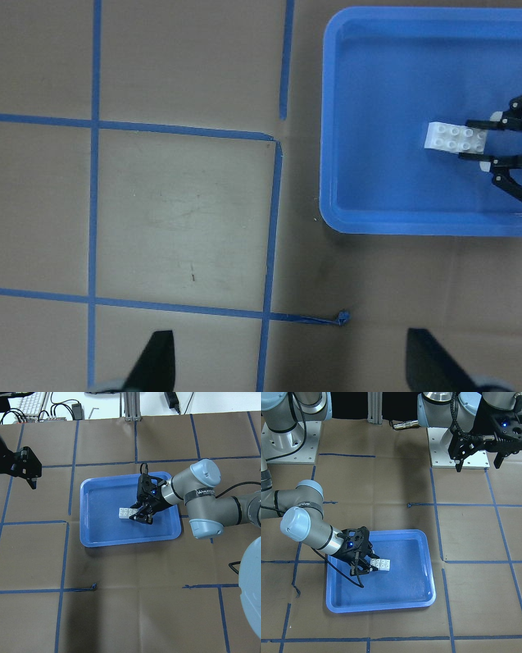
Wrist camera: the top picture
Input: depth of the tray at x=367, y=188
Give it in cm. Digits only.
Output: 48.8
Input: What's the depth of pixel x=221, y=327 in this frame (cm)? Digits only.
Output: 52.1
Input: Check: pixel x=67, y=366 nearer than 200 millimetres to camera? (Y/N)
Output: N
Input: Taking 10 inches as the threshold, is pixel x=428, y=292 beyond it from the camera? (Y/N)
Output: Y
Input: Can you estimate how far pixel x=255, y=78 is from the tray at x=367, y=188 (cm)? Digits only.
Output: 19.9
